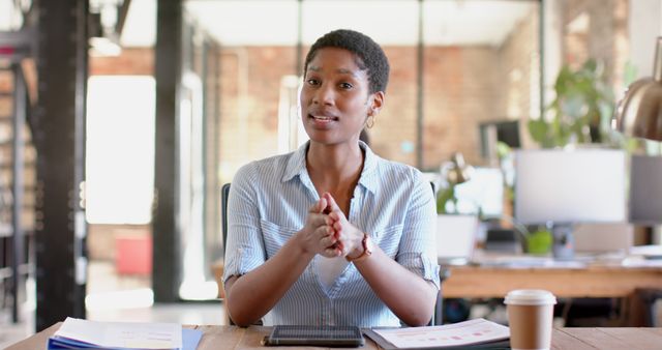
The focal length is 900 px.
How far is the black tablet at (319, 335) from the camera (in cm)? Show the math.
Opposite edges: (265, 337), (364, 340)
True size ≈ 18.4 cm
Size in the image = √((364 − 265)² + (340 − 337)²) = 99 px
Depth = focal length × true size ÷ size in the image = 900 × 18.4 ÷ 99 = 167.3 cm
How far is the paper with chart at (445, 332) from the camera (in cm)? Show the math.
Opposite edges: (370, 339), (508, 327)
True size ≈ 26.3 cm
Size in the image = √((508 − 370)² + (339 − 327)²) = 139 px
Depth = focal length × true size ÷ size in the image = 900 × 26.3 ÷ 139 = 170.3 cm
